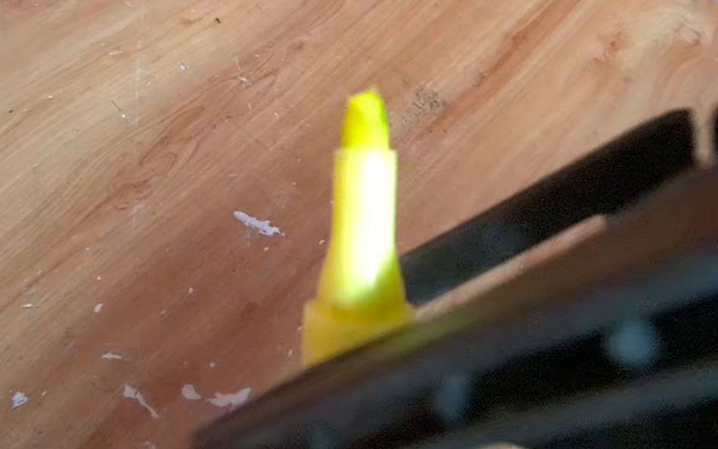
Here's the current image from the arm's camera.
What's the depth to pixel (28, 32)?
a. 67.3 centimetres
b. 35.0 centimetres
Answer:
b. 35.0 centimetres
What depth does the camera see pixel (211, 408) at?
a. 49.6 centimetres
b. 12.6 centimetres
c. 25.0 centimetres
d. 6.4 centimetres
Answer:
c. 25.0 centimetres
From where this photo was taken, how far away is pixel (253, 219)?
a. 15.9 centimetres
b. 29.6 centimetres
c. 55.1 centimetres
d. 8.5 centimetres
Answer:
b. 29.6 centimetres
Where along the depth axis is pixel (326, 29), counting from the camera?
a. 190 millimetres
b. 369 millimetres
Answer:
b. 369 millimetres
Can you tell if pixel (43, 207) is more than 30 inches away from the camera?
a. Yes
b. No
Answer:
b. No
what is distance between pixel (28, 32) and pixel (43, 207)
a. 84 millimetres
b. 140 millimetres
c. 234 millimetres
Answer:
b. 140 millimetres
